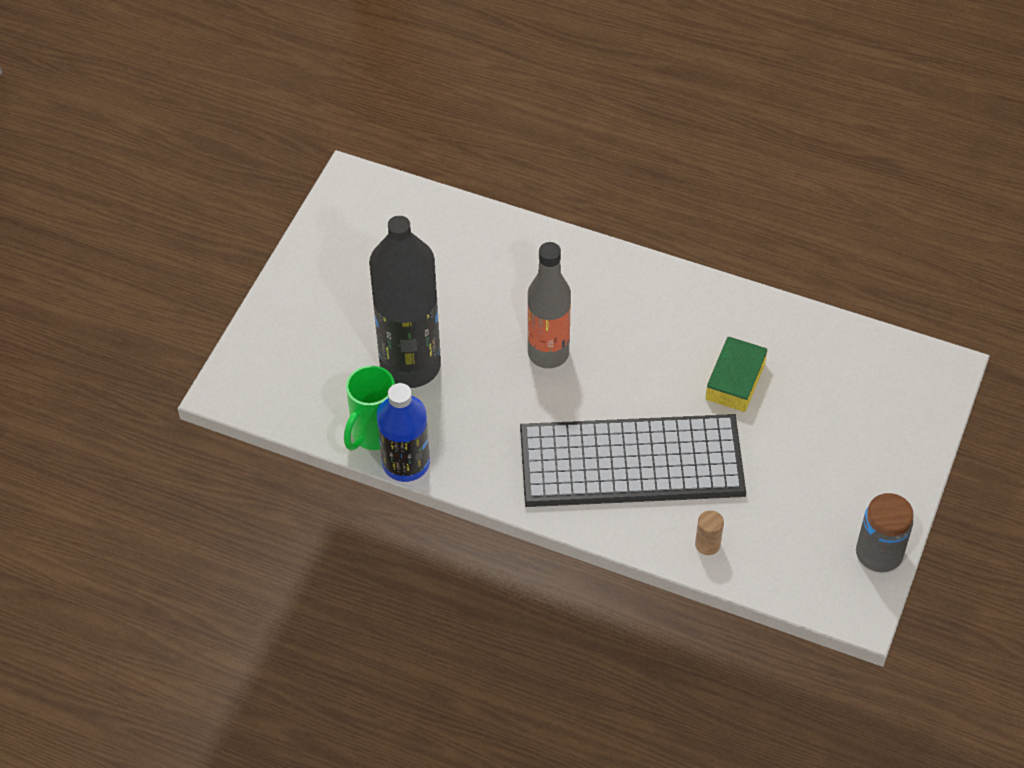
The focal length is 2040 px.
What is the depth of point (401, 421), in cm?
268.8
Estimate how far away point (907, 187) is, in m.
4.04
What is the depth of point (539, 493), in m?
2.76
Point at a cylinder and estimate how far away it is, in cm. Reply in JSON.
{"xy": [709, 532], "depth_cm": 267.3}
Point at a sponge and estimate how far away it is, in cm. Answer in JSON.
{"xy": [736, 374], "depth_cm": 284.6}
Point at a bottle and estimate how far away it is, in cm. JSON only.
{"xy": [403, 435], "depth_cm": 269.7}
